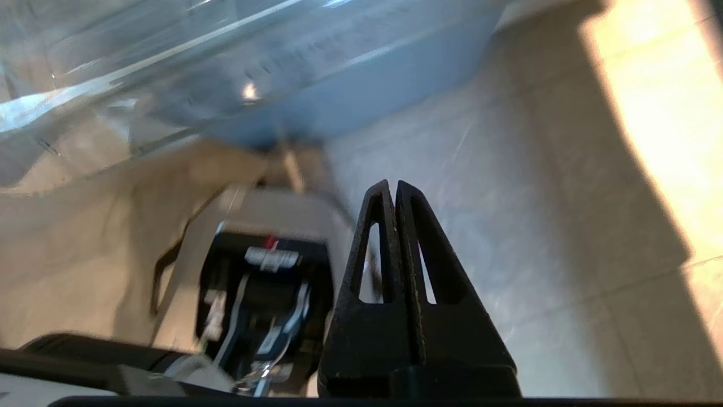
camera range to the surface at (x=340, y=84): 28.6 in
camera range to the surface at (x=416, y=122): 42.0 in
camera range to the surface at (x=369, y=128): 42.4 in
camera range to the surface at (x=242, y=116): 27.3 in
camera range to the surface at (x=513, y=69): 41.0 in
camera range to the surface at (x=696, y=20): 39.4 in
